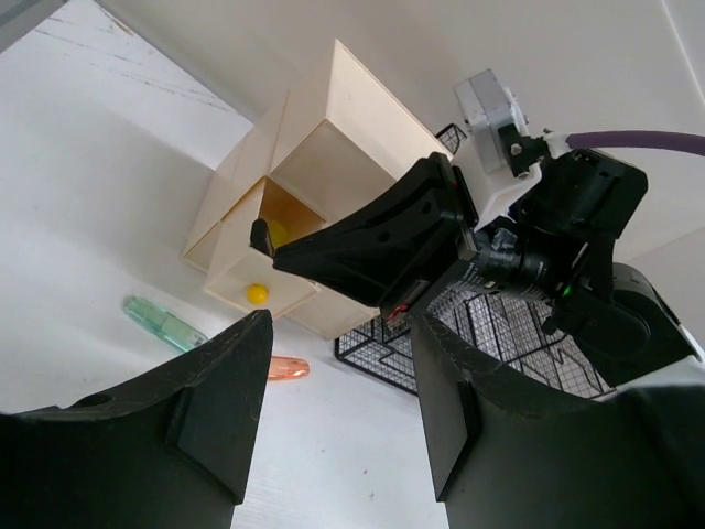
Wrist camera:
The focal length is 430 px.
From the lens, the spot at pixel (176, 15) is about 0.615 m away.
Measured from the camera, the closer of the spot at pixel (252, 75) and the spot at pixel (219, 494) is the spot at pixel (219, 494).
The depth of the spot at pixel (176, 214) is 0.503 m.
Seen from the camera, the spot at pixel (63, 441) lies at a depth of 0.047 m.
